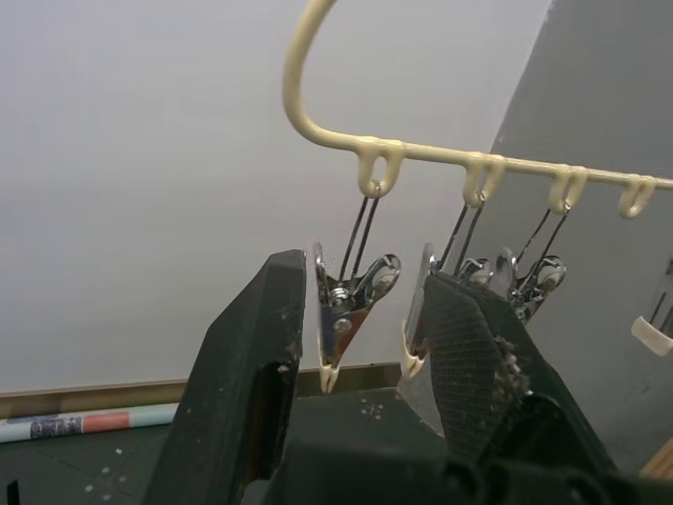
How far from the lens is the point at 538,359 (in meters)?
0.07

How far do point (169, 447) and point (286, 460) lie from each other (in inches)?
0.70

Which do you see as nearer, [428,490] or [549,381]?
[428,490]

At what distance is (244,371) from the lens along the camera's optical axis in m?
0.06

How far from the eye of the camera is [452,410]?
79 millimetres

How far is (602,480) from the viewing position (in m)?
0.05

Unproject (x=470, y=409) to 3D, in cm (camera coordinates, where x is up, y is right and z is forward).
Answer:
(-2.8, 2.4, 7.3)

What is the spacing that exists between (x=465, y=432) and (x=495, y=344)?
1.7 cm

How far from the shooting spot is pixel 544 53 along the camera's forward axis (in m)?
0.82

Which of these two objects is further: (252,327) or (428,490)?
(252,327)

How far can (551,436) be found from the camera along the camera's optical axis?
6.1cm

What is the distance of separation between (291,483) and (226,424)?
1.6cm

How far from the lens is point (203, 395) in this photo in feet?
0.19

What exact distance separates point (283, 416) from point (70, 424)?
3.408 ft

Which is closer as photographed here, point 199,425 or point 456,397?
point 199,425

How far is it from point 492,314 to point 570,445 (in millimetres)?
24

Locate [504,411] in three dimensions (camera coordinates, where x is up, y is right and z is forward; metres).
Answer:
(-0.025, 0.026, 0.064)

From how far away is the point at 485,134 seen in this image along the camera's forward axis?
90.8cm

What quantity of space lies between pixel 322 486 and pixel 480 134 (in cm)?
95.9

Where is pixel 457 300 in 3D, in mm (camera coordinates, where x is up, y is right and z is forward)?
(-10, 25, 85)

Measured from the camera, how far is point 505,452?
6.5cm
